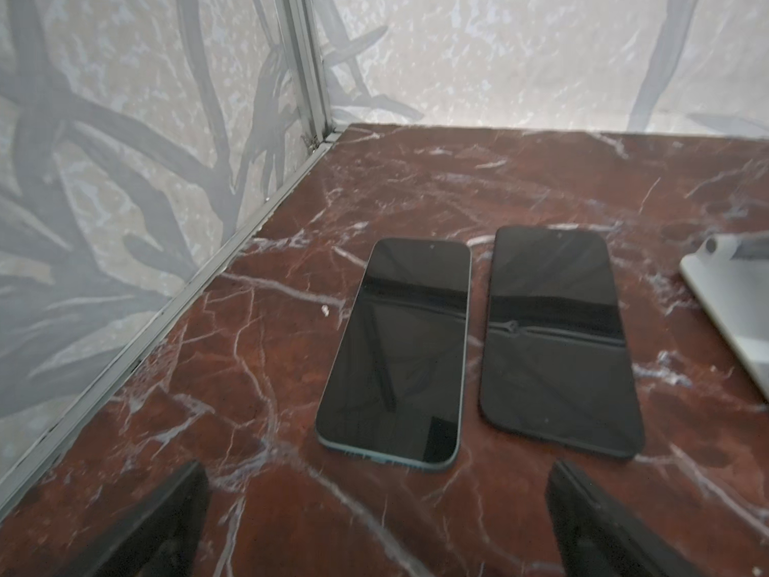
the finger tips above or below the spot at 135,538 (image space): above
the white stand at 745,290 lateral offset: 21.0 centimeters right
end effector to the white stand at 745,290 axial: 10.9 centimeters
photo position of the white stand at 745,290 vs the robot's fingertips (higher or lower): higher
